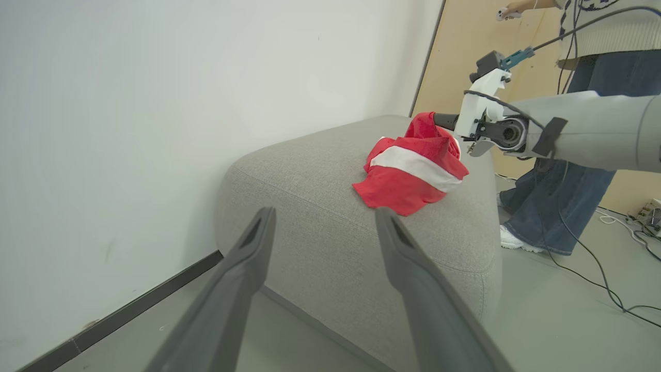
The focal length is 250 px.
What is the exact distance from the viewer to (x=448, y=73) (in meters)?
1.68

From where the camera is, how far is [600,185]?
2.506ft

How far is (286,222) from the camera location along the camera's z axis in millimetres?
434

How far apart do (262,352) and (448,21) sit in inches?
76.91

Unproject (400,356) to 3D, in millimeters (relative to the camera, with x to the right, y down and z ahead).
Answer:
(108, 271, 381)

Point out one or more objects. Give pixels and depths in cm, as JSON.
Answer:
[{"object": "grey sofa", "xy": [310, 170], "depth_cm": 47.9}, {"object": "person", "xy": [547, 206], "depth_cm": 87.8}]

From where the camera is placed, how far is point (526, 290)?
30.48 inches

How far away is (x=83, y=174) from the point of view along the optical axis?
1.177ft

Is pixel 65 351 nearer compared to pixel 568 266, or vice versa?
pixel 65 351

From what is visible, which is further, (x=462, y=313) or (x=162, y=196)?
(x=162, y=196)

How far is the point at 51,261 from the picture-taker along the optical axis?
0.36 meters

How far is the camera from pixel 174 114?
43.9 cm

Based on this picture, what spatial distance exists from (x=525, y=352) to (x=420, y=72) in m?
1.54

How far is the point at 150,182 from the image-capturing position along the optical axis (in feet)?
1.47

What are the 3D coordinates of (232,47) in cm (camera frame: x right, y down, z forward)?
(-18.6, -25.4, 47.8)

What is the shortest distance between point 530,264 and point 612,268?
399 millimetres

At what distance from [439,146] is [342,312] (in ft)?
1.00

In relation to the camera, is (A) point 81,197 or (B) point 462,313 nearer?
(B) point 462,313
